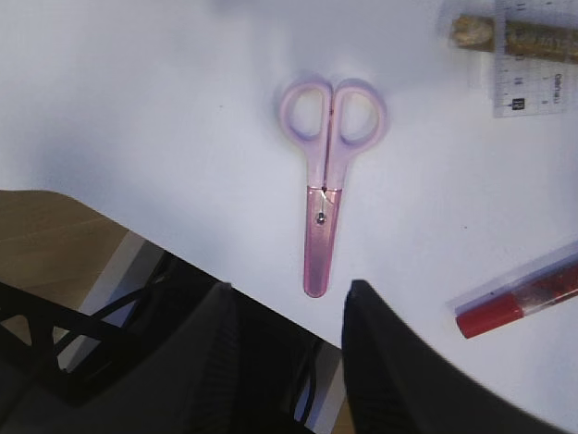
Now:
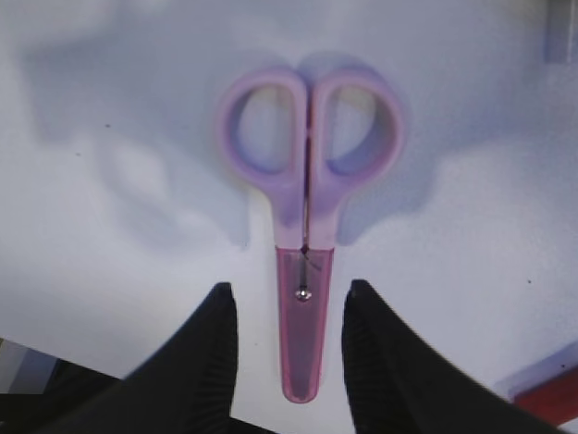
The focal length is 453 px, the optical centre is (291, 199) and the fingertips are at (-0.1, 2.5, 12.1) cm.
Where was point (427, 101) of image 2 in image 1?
[399, 105]
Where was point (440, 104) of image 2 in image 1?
[406, 107]
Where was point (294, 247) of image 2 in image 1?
[318, 187]
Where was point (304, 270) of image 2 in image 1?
[323, 203]
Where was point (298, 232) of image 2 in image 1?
[321, 177]
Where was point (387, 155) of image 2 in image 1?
[375, 134]
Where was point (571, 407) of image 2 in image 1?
[502, 319]
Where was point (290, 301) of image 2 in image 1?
[313, 223]
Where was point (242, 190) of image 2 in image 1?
[289, 148]
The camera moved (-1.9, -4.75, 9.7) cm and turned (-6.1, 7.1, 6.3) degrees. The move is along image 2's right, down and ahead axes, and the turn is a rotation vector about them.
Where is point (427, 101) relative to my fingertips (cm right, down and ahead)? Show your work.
Same point in image 1: (399, 105)
Lens distortion: small
Without the rotation = (399, 105) rotated by (6.1, -7.1, -6.3) degrees = (330, 47)
Shift in x = 330 - 427 = -97 px
Pixels from centre = 330 - 291 = 39 px
Depth = (focal length · move right - pixels from centre · move ahead) / shift = (453 · (-1.9) - 39 · 9.7) / (-97) = (-860.7 - 378.3) / (-97) = -1239 / (-97) = 12.8 cm
Right of the camera = (x - centre x) · depth / focal length = (427 - 291) · 12.8 / 453 = 3.8 cm
Down from the camera = (y - centre y) · depth / focal length = (101 - 199) · 12.8 / 453 = -2.8 cm
From the fingertips = (right, down, depth) - fingertips = (3.8, -2.8, 12.8) - (-0.1, 2.5, 12.1) = (3.9, -5.3, 0.7) cm
Would closing now pinch that exact spot? no
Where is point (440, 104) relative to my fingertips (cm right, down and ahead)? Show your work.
Same point in image 1: (406, 107)
Lens distortion: small
Without the rotation = (406, 107) rotated by (6.1, -7.1, -6.3) degrees = (337, 49)
Shift in x = 337 - 440 = -103 px
Pixels from centre = 337 - 291 = 46 px
Depth = (focal length · move right - pixels from centre · move ahead) / shift = (453 · (-1.9) - 46 · 9.7) / (-103) = (-860.7 - 446.2) / (-103) = -1306.9 / (-103) = 12.7 cm
Right of the camera = (x - centre x) · depth / focal length = (440 - 291) · 12.7 / 453 = 4.2 cm
Down from the camera = (y - centre y) · depth / focal length = (104 - 199) · 12.7 / 453 = -2.7 cm
From the fingertips = (right, down, depth) - fingertips = (4.2, -2.7, 12.7) - (-0.1, 2.5, 12.1) = (4.3, -5.2, 0.6) cm
Would closing now pinch that exact spot? no
